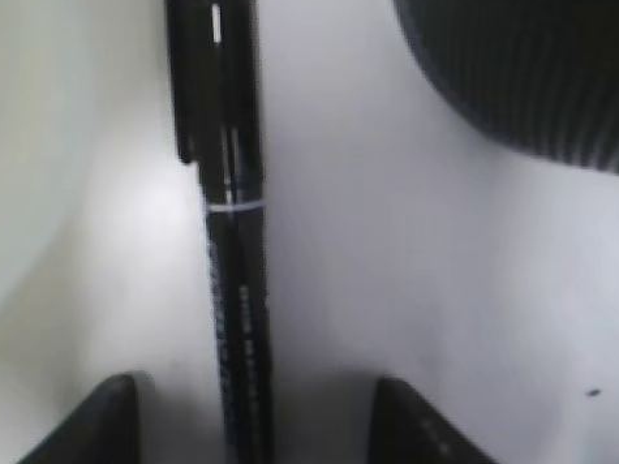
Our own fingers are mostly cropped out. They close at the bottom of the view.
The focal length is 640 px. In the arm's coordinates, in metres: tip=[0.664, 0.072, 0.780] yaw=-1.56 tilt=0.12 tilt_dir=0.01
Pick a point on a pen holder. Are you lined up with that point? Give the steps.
Pen holder: at (538, 58)
Spot straight below the gripper: (253, 441)
Offset right in the image ≈ 0.033 m
Offset up in the image ≈ 0.068 m
Image right, in the arm's axes = (cos(yaw), sin(yaw)) = (cos(-1.56), sin(-1.56)) = (0.011, -1.000)
Image up, in the arm's axes = (-sin(yaw), cos(yaw)) = (1.000, 0.011)
Move = offset right × image right + offset up × image up = 0.033 × (0.011, -1.000) + 0.068 × (1.000, 0.011) = (0.068, -0.032) m
New position = tip + move = (0.664, 0.072) + (0.068, -0.032) = (0.732, 0.040) m
Length of the move = √(0.068² + (-0.032)²) = 0.075 m
Lined up (within 0.02 m)? 0.075 ≥ 0.02, so no
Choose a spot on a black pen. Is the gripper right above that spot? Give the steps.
Black pen: at (235, 291)
Spot straight below the gripper: (253, 441)
Offset right in the image ≈ -0.004 m
Offset up in the image ≈ 0.029 m
Image right, in the arm's axes = (cos(yaw), sin(yaw)) = (cos(-1.56), sin(-1.56)) = (0.011, -1.000)
Image up, in the arm's axes = (-sin(yaw), cos(yaw)) = (1.000, 0.011)
Move = offset right × image right + offset up × image up = -0.004 × (0.011, -1.000) + 0.029 × (1.000, 0.011) = (0.029, 0.004) m
New position = tip + move = (0.664, 0.072) + (0.029, 0.004) = (0.693, 0.076) m
Length of the move = √(0.029² + 0.004²) = 0.029 m
Lined up (within 0.02 m)? 0.029 ≥ 0.02, so no
